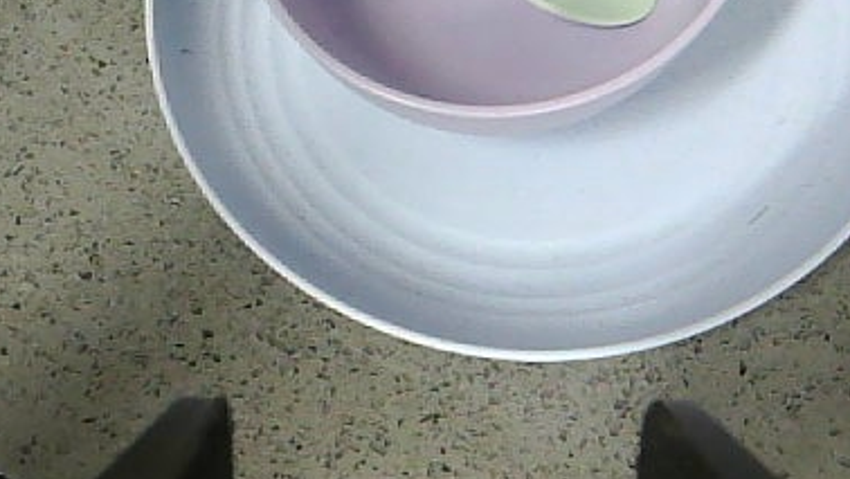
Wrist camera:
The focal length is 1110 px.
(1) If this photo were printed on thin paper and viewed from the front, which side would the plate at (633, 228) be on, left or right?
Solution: Right
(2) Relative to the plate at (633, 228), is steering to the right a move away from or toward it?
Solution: Toward
